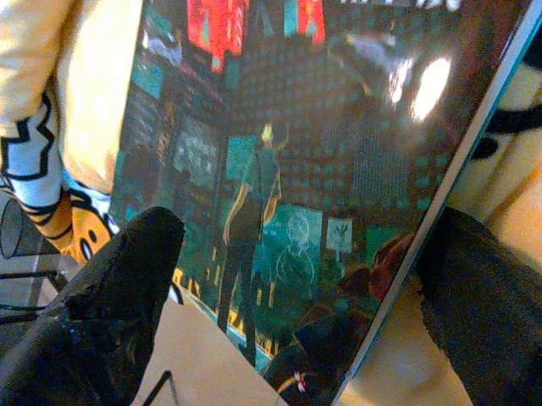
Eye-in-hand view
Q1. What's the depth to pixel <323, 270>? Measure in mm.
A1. I'd say 97 millimetres.

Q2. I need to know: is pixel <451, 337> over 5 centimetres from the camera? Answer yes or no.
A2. Yes

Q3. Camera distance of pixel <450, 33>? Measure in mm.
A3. It's roughly 70 millimetres from the lens.

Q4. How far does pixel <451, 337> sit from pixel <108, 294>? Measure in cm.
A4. It's about 7.5 centimetres.

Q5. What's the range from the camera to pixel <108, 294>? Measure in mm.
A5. Its depth is about 61 millimetres.

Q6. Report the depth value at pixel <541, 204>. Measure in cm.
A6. 8.4 centimetres.

